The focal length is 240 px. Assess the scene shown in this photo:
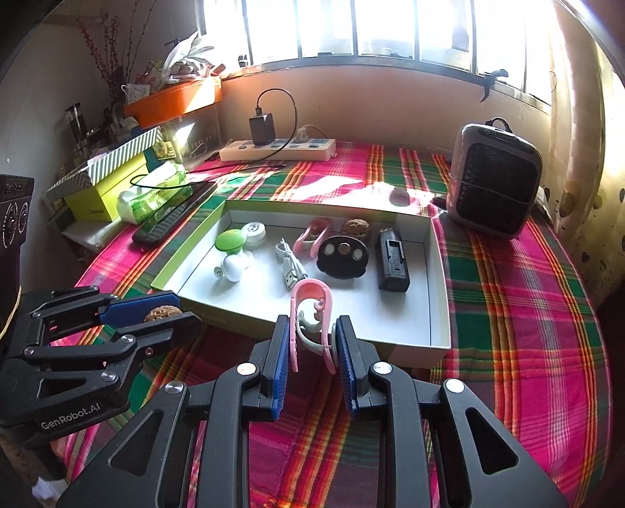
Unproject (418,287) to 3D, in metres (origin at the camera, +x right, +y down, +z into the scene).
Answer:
(0.099, 0.023, 0.205)

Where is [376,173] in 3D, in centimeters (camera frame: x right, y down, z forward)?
(11.4, -15.3, 38.5)

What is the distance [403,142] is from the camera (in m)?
0.492

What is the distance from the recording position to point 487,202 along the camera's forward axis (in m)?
0.221

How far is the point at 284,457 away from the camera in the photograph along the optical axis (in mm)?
118

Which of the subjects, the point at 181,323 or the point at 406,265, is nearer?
the point at 181,323

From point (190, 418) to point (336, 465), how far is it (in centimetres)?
10.8

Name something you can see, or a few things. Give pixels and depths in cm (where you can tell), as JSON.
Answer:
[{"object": "walnut", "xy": [162, 313]}, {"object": "white USB cable", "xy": [291, 270]}, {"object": "black block", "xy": [391, 260], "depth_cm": 20.3}, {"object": "black round disc", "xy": [343, 256], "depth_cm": 21.7}, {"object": "pink clip", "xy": [311, 313], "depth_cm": 12.3}, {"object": "green-capped white gadget", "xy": [231, 254], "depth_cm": 21.9}]

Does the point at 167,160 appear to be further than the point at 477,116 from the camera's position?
Yes

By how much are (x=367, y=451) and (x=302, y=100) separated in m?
0.652

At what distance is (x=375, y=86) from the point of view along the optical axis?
424 millimetres

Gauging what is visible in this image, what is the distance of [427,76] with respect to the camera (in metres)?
0.363

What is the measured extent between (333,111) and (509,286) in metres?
0.520

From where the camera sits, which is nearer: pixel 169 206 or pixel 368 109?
pixel 169 206

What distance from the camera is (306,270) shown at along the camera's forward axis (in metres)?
0.230

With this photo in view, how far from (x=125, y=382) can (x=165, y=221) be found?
0.989ft

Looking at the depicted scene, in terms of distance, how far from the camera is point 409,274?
217 mm

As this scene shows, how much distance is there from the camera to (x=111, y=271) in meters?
0.259
